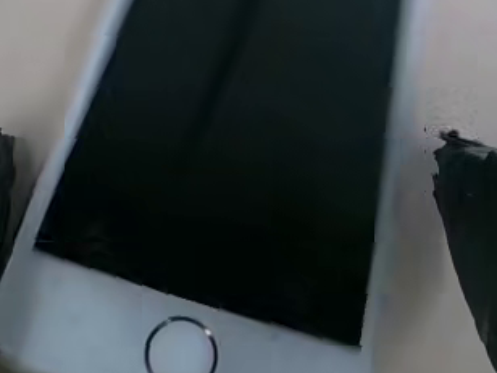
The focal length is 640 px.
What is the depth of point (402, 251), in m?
0.101
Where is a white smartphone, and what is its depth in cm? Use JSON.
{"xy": [194, 270], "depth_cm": 9.0}
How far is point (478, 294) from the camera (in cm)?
8.2
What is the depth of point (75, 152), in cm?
9.6
